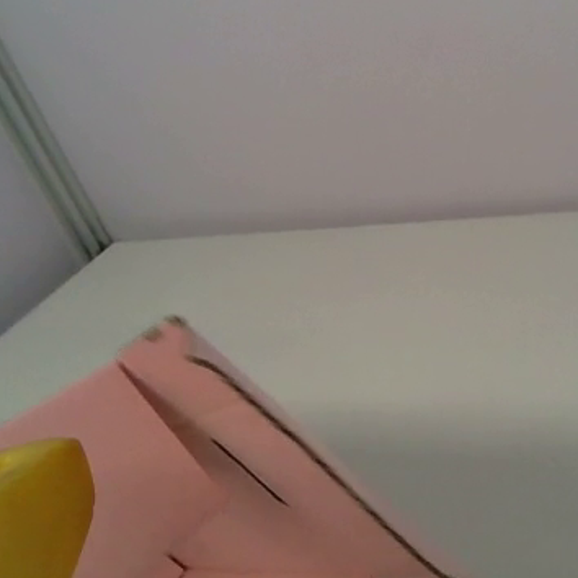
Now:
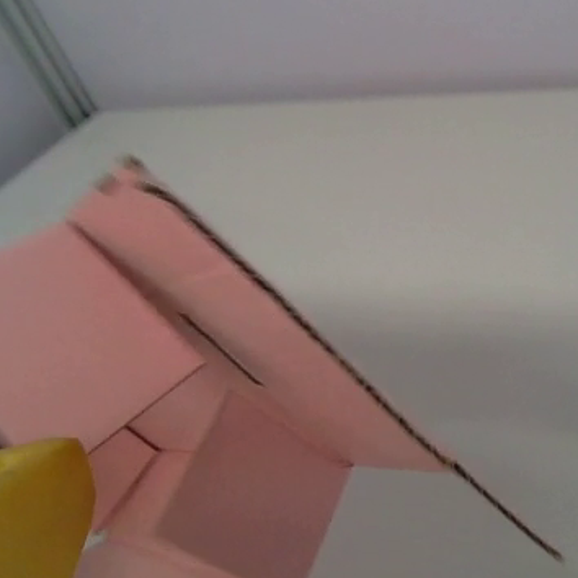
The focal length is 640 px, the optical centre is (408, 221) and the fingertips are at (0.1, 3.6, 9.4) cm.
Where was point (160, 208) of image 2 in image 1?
[203, 371]
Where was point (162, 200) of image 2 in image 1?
[207, 369]
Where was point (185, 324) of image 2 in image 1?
[215, 449]
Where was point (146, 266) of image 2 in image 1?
[180, 402]
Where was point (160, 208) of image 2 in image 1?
[203, 371]
